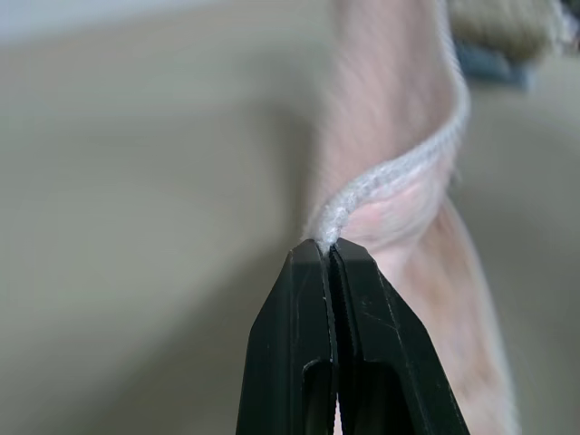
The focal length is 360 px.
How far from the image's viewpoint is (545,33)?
42.8 centimetres

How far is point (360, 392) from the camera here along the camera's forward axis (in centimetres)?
6.1

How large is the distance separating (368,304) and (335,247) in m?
0.021

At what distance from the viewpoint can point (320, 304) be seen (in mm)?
68

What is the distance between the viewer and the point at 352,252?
0.273 ft

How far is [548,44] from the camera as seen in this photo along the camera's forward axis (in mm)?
436

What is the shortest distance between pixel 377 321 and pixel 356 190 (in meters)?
0.048

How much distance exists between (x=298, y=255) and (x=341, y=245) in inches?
0.48

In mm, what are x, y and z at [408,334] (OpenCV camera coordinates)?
(21, 21, 64)

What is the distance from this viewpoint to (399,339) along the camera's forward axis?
0.062 meters

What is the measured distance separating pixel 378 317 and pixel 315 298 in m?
0.012

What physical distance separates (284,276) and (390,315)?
2.3 cm

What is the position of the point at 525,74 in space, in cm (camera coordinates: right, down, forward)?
(32.1, -19.9, 47.7)

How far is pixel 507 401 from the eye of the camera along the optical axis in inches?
6.73

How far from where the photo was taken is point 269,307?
0.227 ft

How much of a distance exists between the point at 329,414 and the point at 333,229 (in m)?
0.046

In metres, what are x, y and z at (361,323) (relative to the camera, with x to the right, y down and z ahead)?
(0.013, 0.019, 0.064)

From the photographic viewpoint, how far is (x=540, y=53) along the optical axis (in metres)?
0.450
